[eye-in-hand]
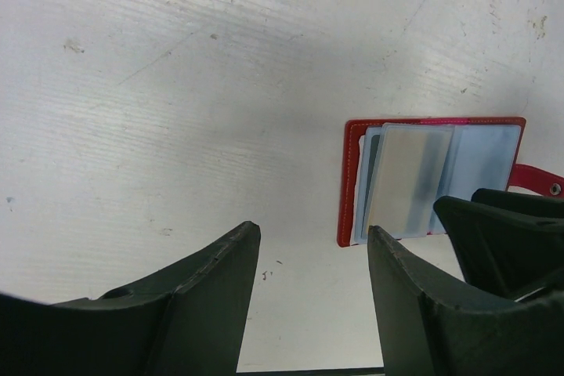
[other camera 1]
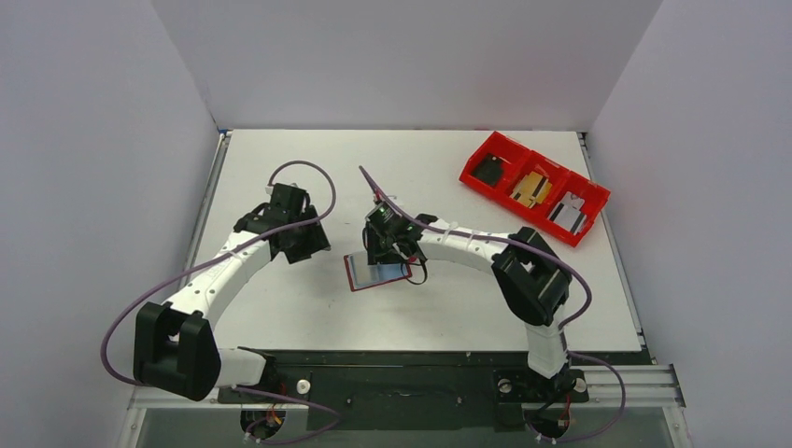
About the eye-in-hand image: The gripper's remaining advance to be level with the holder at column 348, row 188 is 9 centimetres.
